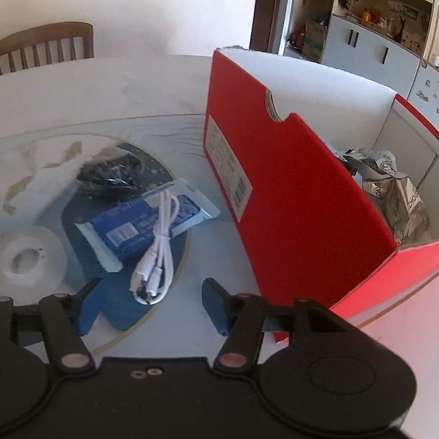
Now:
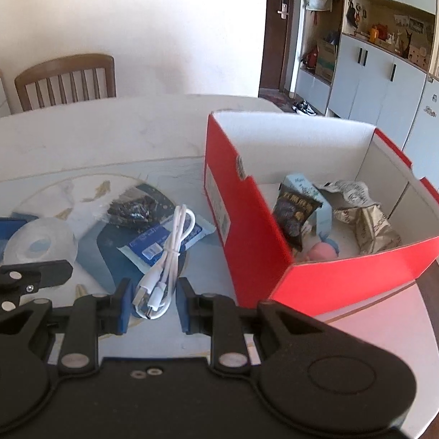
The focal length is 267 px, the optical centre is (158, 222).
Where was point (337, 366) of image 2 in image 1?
on the gripper
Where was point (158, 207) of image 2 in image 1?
[144, 171]
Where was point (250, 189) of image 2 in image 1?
[294, 130]
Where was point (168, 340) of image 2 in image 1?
hidden
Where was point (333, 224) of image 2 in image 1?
hidden
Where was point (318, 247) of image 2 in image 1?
hidden
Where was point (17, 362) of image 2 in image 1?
on the gripper
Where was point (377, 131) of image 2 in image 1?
[398, 97]
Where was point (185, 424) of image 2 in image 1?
on the gripper
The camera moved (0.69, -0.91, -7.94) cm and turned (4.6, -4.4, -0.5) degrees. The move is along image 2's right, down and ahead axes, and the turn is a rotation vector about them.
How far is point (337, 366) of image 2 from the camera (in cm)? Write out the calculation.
Match in image 1: it moves with the camera, so can't triangulate
Estimated depth ≈ 4.7 cm
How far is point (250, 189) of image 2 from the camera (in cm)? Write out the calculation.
Match in image 1: (294, 130)
Lens distortion: too large to triangulate
Estimated depth ≈ 18.8 cm
